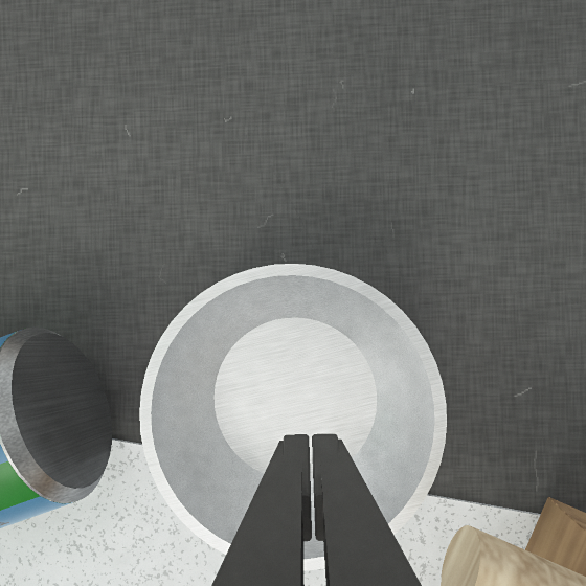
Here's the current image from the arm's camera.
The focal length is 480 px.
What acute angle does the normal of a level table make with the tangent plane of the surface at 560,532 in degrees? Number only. 0
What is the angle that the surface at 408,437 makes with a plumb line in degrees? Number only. 30
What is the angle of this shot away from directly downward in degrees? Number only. 3
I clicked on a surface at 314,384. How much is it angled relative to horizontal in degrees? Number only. 0
